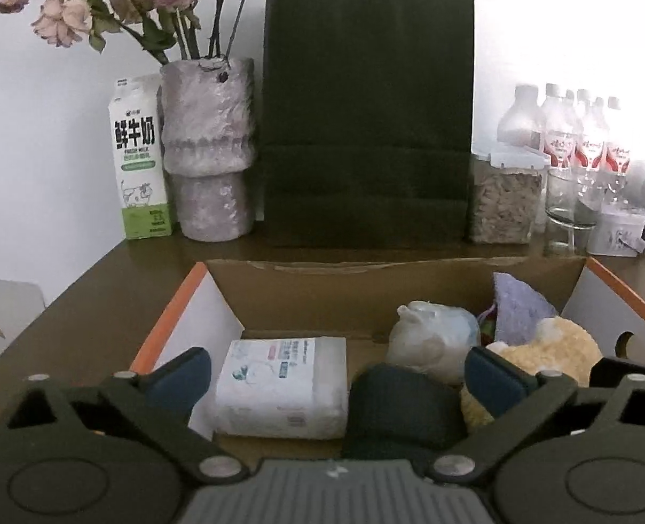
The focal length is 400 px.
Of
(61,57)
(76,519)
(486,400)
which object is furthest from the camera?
(61,57)

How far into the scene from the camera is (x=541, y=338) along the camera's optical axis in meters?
0.212

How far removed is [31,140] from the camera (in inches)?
23.28

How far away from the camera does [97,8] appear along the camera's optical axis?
0.370 meters

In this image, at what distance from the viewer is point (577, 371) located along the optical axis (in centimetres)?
18.6

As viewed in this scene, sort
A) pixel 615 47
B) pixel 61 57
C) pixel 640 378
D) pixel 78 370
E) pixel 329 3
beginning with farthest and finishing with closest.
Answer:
pixel 61 57 > pixel 615 47 > pixel 329 3 > pixel 78 370 > pixel 640 378

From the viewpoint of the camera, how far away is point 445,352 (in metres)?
0.236

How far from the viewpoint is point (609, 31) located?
440mm

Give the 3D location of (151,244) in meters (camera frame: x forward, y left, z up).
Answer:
(0.525, 0.240, 0.023)

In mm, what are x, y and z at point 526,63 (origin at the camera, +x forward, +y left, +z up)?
(490, -306, 298)

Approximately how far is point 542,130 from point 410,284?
382 millimetres

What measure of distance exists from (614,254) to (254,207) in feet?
1.731

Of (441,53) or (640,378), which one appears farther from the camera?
(441,53)

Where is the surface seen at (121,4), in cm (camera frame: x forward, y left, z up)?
(40.2, 27.5, 34.2)

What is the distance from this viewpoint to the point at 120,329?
34.1 centimetres

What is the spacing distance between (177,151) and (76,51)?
33.4cm

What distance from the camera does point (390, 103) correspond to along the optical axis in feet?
1.424

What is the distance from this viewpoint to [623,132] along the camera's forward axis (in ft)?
1.567

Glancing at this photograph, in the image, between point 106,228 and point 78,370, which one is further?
point 106,228

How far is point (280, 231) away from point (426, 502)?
46.9 centimetres

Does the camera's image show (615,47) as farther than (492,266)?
Yes

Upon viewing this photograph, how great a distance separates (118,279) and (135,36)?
0.985 ft

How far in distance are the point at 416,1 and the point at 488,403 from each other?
1.453 ft
